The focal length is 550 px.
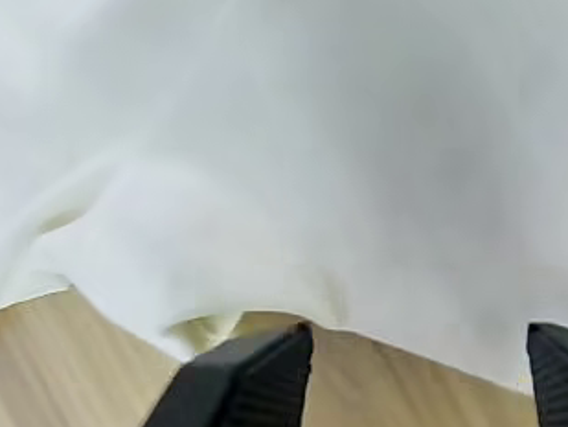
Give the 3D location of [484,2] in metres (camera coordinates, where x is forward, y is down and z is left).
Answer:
(0.091, -0.035, -0.033)

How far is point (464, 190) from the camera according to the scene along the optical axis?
0.322ft

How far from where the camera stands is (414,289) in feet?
0.358

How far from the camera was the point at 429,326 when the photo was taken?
0.360 feet

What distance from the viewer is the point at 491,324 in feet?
0.332

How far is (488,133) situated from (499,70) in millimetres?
10

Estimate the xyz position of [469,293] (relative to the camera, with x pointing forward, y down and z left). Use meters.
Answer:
(0.102, 0.015, -0.035)

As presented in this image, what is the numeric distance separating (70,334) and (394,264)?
0.123 metres

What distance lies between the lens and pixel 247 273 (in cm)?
13.4

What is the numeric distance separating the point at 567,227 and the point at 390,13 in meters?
0.049

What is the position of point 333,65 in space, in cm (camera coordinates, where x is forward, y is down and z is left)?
(10.9, -2.8, -1.0)

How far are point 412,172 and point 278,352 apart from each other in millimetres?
42

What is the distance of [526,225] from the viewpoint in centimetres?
9.3

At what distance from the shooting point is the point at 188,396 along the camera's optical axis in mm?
71

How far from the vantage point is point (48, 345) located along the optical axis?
0.203 m

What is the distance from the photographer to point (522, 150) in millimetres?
91

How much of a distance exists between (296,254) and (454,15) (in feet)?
0.190

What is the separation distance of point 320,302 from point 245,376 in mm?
53

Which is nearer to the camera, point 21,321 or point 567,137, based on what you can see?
point 567,137

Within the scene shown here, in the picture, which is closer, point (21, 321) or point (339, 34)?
point (339, 34)
